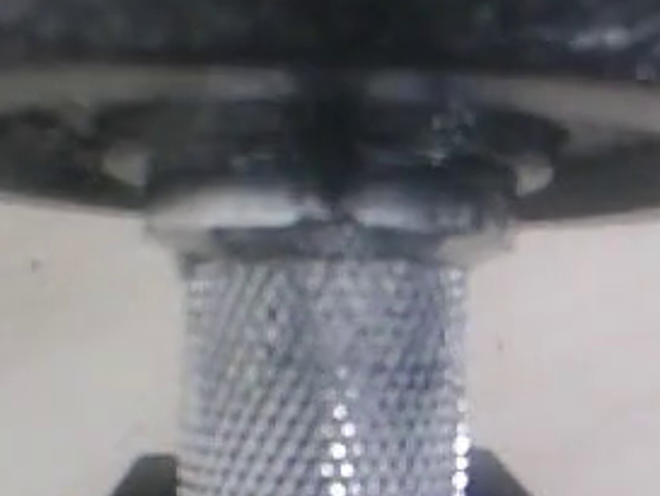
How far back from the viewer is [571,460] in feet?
0.598

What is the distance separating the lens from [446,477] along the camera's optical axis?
0.098 m

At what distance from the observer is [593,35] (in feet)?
0.217

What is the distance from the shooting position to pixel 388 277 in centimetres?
9.3

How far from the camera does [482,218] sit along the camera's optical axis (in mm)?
92

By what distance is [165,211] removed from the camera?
0.302 ft

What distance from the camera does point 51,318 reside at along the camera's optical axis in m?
0.174

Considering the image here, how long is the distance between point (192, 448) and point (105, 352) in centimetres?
7.8

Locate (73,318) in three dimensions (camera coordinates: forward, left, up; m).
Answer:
(0.174, 0.038, -0.010)

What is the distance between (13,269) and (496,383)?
0.075 meters

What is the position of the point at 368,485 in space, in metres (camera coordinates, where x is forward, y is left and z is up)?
(0.093, -0.003, -0.019)

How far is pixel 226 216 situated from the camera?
8.9cm

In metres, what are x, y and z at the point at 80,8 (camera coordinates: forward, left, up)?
(0.066, 0.014, 0.013)

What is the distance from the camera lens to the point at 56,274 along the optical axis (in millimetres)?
175
